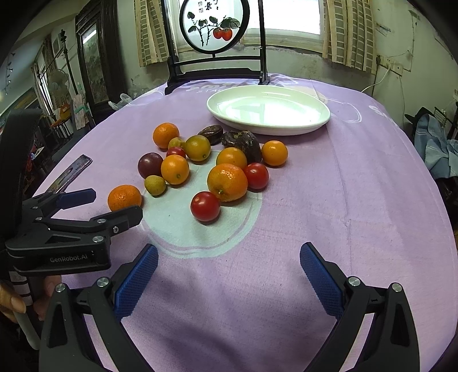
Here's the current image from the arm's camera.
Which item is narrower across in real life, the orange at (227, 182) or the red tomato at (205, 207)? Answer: red tomato
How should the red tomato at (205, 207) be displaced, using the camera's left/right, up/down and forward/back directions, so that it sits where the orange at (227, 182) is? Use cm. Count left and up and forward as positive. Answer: -2, 2, 1
